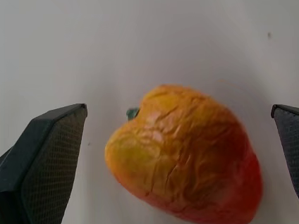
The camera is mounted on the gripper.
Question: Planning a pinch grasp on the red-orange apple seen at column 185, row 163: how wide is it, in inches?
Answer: 1.8

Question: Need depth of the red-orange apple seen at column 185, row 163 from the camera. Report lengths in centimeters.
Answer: 9.7

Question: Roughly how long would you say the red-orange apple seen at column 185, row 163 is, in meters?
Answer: 0.064

